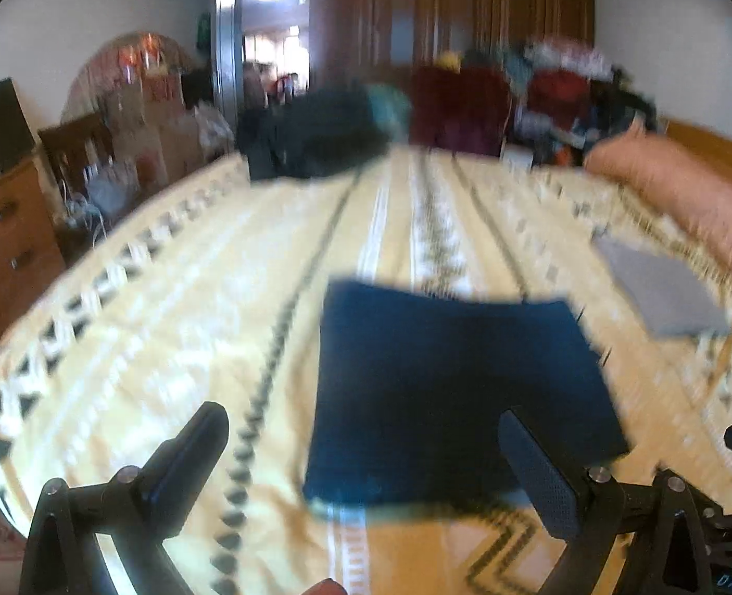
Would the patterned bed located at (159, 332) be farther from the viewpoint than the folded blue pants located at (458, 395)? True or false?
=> True
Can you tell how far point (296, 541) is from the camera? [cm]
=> ~19.1 centimetres
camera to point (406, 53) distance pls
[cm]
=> ~172.9 centimetres
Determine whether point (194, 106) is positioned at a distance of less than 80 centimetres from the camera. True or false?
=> False
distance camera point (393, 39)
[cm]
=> ~168.5 centimetres
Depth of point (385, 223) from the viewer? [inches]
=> ~26.0 inches
